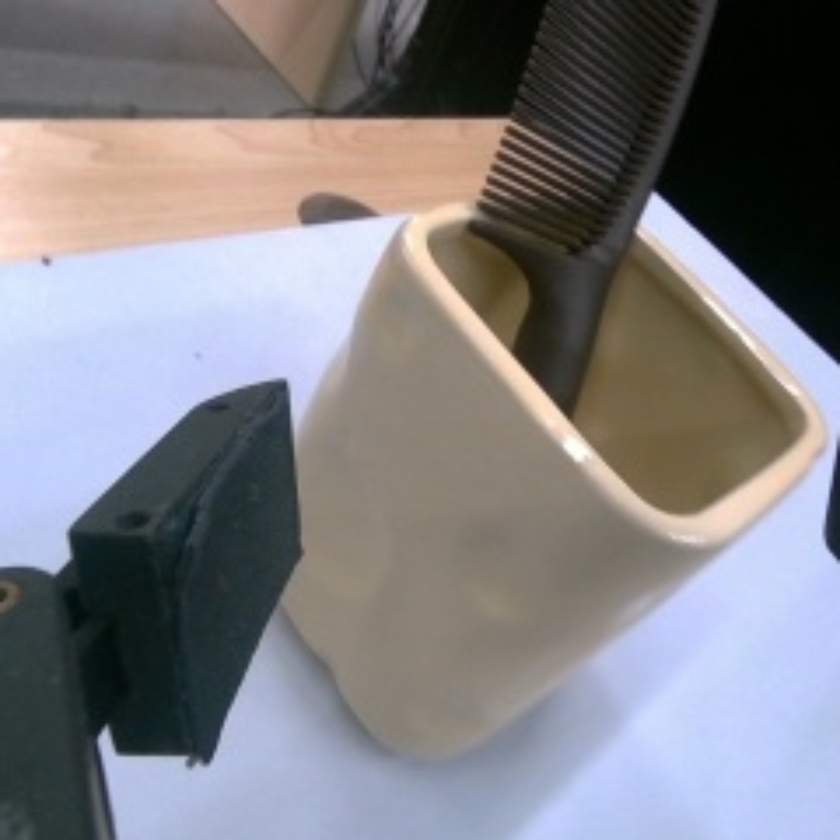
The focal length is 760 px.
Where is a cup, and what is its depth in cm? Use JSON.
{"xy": [509, 523], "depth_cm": 13.3}
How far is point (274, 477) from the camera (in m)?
0.092
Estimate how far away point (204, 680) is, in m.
0.072
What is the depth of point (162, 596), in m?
0.066
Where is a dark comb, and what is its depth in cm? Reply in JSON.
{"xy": [617, 50], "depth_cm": 15.4}
